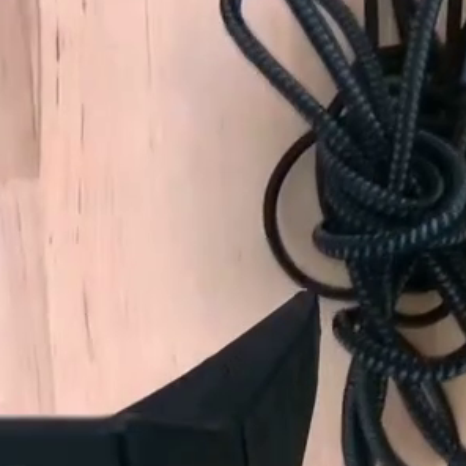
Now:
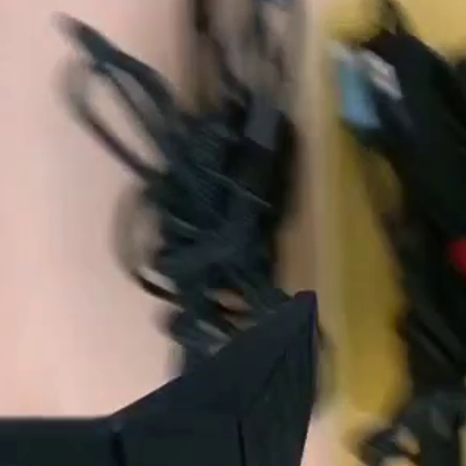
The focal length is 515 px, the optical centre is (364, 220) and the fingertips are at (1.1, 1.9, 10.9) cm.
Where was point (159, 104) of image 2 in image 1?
[341, 25]
